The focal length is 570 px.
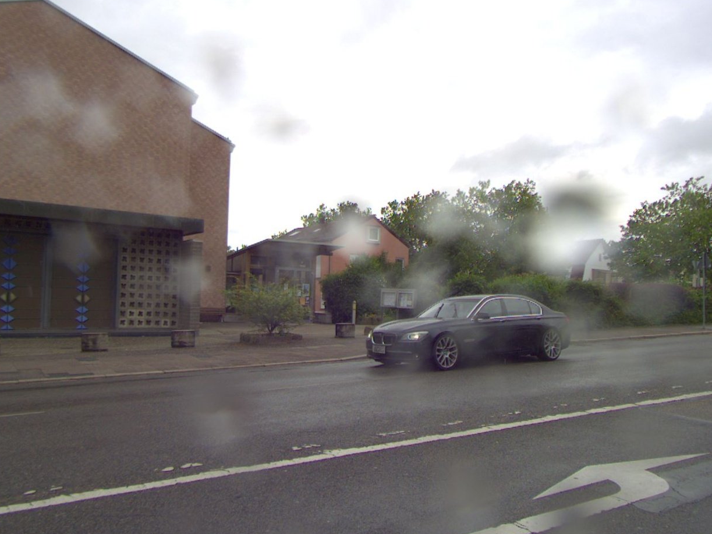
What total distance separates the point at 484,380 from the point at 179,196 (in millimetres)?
18542

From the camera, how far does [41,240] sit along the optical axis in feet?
58.6

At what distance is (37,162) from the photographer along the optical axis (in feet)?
68.6

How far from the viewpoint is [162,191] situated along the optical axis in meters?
23.8

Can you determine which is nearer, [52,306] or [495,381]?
[495,381]

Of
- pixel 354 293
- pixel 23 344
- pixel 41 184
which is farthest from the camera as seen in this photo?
pixel 354 293

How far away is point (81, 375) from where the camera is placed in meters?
9.62

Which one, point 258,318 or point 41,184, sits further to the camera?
point 41,184

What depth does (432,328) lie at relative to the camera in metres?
11.6

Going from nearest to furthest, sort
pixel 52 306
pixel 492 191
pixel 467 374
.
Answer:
pixel 467 374 < pixel 52 306 < pixel 492 191

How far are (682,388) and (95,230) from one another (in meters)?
17.1

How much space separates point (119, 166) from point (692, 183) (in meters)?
49.3

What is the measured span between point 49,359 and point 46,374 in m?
1.51

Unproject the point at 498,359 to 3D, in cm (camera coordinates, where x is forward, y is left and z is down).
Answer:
(1186, -286, 181)

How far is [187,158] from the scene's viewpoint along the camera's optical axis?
89.1 ft

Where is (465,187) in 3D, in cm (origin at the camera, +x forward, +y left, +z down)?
(6884, -1275, -889)

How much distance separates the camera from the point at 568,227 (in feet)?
163

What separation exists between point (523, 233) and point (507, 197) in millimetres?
15347

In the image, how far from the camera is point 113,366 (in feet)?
34.5

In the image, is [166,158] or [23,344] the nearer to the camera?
[23,344]

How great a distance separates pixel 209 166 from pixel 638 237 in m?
40.1

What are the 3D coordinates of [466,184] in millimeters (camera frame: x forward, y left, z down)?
(69214, -12881, -9322)

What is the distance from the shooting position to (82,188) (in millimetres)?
21895
